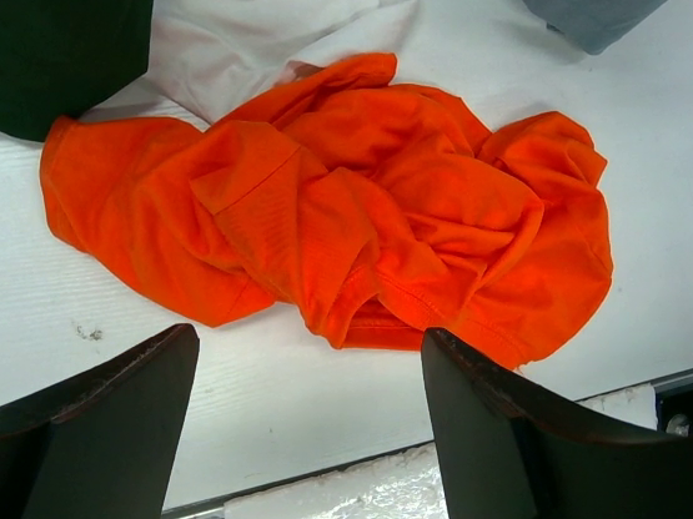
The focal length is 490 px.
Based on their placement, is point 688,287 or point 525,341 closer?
point 525,341

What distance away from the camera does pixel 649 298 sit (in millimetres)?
466

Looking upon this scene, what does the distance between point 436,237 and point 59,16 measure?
0.240 metres

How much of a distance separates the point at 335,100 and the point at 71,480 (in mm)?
289

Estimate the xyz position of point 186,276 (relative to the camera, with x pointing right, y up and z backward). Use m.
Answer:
(-0.099, -0.010, -0.297)

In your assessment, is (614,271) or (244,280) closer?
(244,280)

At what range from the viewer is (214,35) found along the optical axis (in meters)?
0.320

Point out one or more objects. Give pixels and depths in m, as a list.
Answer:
- t-shirt (342,222): 0.281 m

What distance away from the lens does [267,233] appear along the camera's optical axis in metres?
0.259

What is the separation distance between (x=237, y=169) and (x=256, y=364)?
0.168 m

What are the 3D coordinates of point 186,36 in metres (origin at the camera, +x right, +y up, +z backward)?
(-0.103, 0.143, -0.313)

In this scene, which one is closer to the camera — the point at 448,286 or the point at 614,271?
the point at 448,286

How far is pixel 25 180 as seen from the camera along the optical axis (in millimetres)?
306

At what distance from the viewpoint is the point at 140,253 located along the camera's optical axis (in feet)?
0.922

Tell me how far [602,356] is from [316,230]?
12.86 inches

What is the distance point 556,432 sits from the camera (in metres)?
0.067

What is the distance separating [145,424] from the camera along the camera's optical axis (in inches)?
4.15

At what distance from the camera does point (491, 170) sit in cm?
33.4
